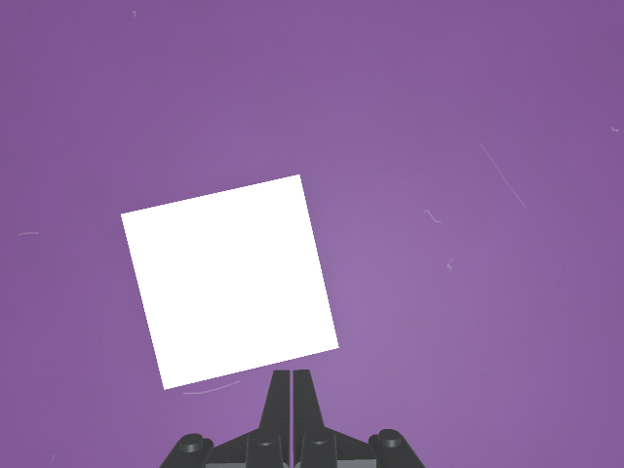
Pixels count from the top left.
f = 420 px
distance left right from fingers to the tile at 230,281, in cm?
=> 2.4 cm left
Would the tool's pointing direction hit within 0.9 cm of the surface at 321,401? True or false?
=> false
Up or down in the image to point at the tile at 230,281?
=> up
